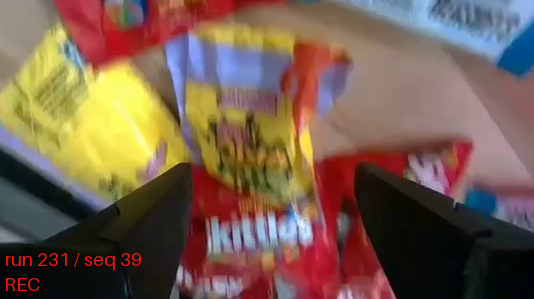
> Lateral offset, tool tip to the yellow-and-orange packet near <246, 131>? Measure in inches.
0.4 inches to the left
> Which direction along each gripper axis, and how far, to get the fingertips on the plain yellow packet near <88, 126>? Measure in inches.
3.0 inches to the left, 0.3 inches up and 1.1 inches forward
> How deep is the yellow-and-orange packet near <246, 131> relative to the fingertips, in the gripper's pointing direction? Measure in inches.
~0.6 inches
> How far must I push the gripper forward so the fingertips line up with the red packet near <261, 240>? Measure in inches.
~0.9 inches
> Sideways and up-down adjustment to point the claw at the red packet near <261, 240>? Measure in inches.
0.2 inches to the left and 1.9 inches down
